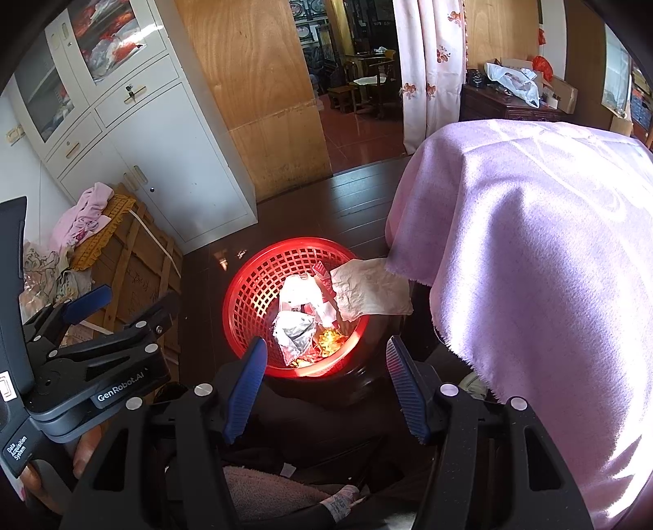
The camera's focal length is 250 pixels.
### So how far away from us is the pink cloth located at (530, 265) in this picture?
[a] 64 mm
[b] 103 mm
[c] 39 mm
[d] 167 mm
b

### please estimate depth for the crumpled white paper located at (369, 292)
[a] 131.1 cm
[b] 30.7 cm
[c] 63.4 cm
b

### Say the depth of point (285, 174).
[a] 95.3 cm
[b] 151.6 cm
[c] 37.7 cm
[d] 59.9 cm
b

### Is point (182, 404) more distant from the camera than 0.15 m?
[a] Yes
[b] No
b

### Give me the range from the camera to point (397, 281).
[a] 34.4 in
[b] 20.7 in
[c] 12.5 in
c

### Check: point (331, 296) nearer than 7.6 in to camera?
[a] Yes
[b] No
b

